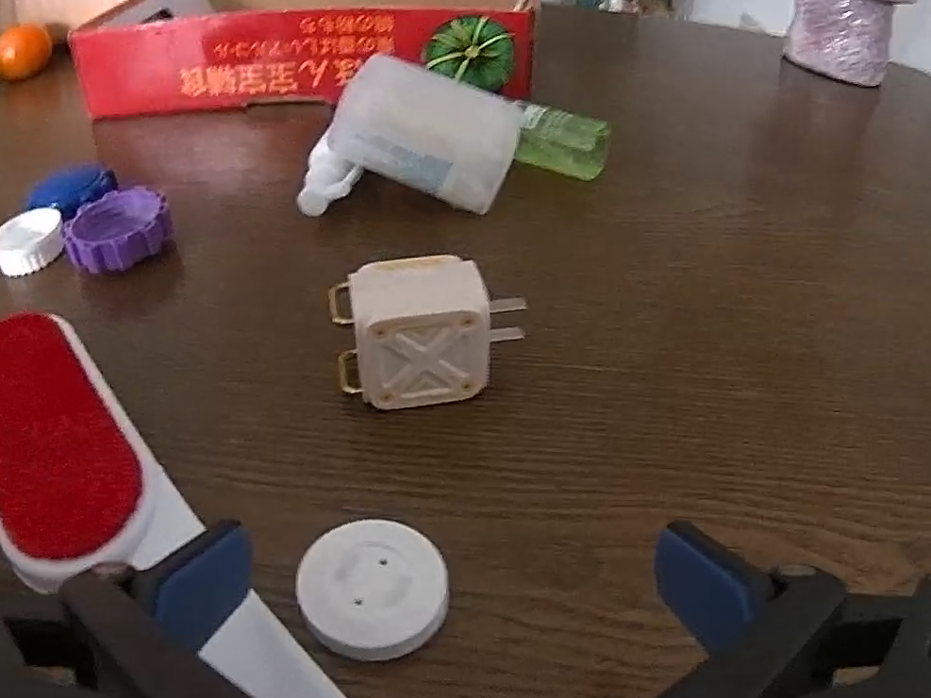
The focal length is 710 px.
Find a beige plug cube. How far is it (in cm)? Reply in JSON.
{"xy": [421, 315], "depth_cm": 21.7}
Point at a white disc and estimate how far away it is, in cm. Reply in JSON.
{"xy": [374, 588], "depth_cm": 18.0}
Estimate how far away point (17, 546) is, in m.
0.16
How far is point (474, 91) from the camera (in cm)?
33.3
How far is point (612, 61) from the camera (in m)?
0.54
